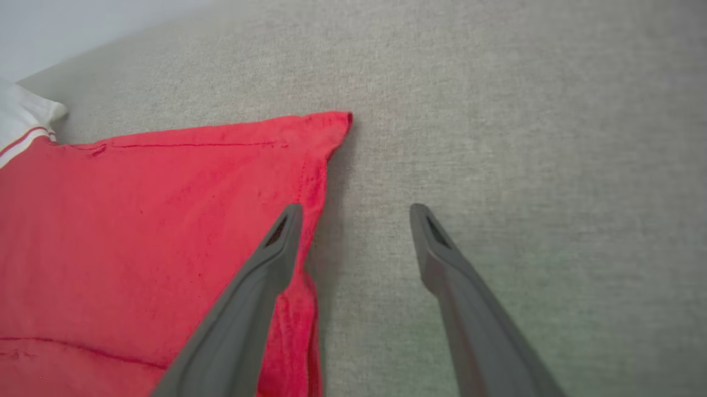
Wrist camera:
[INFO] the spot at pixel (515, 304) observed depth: 10.8 centimeters
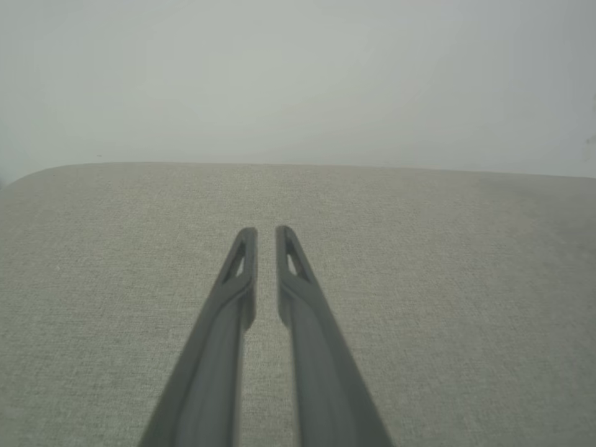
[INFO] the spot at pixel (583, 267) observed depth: 31.1 centimeters
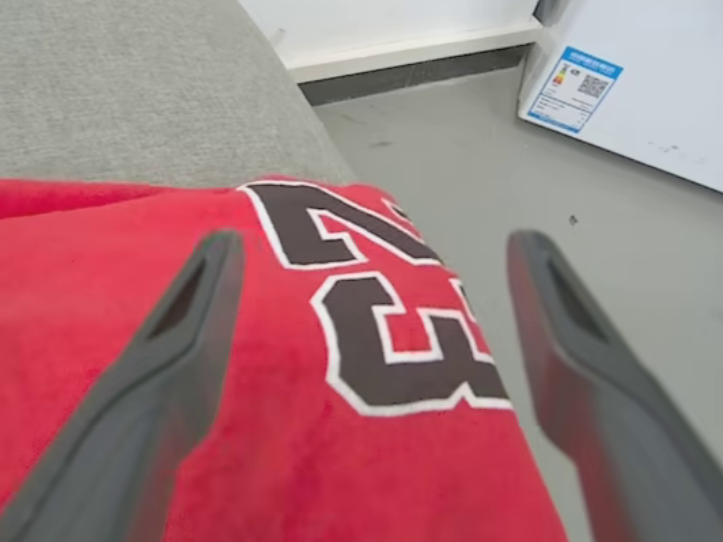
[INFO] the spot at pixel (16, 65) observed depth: 24.7 centimeters
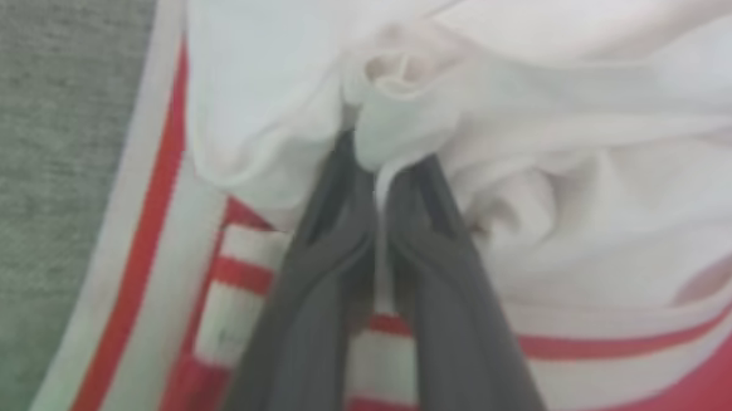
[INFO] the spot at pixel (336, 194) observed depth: 8.9 centimeters
